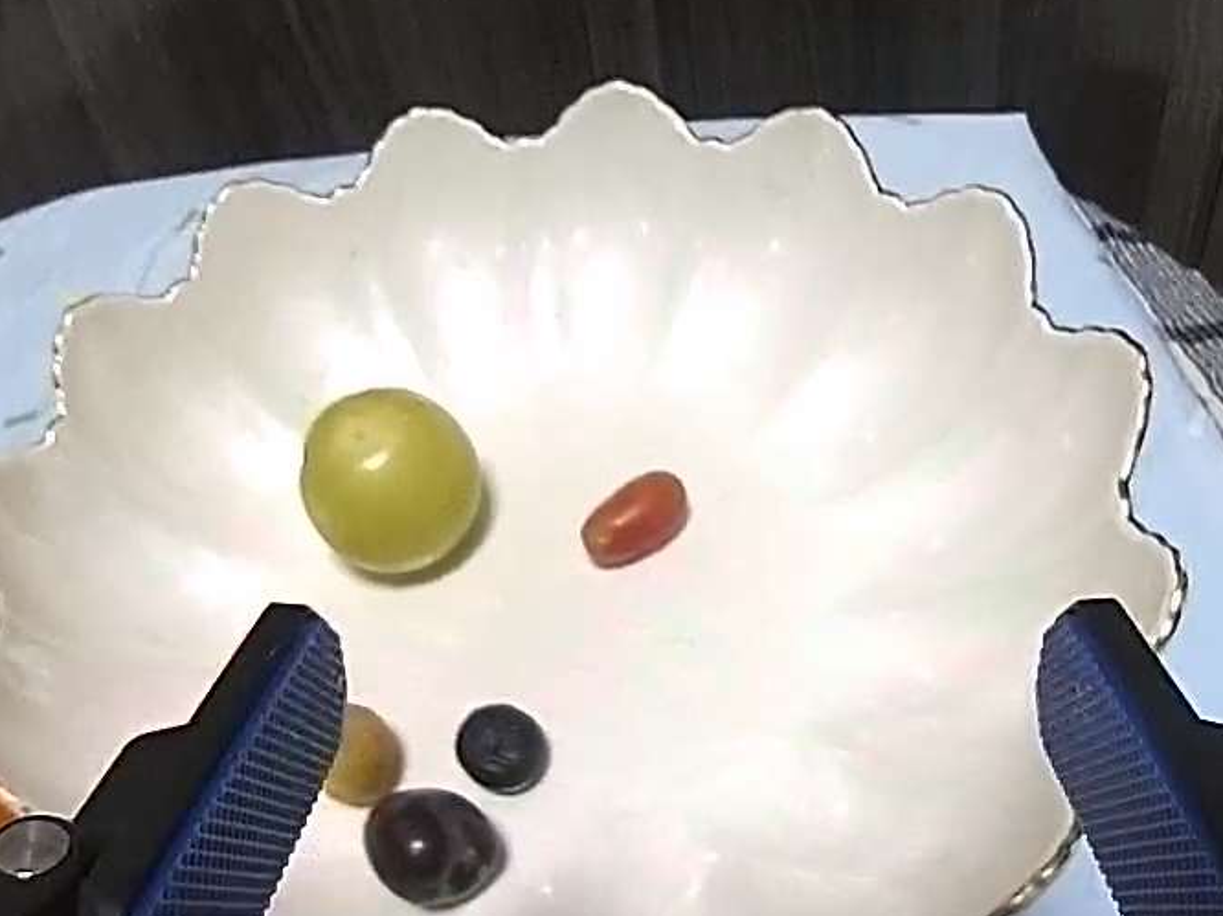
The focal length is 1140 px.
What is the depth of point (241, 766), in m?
0.088
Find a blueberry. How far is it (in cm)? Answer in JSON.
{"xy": [432, 841], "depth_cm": 21.2}
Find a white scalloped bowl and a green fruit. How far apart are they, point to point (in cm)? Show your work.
White scalloped bowl: at (799, 782), depth ≈ 23.9 cm
Green fruit: at (392, 469), depth ≈ 27.1 cm
Gap in the image plane ≈ 11.9 cm
Depth gap = 27.1 - 23.9 = 3.2 cm
Total distance = √(gap in the image plane² + depth gap²) = √(11.9² + 3.2²) = 12.3 cm
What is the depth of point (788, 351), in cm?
32.4
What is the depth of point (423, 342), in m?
0.343
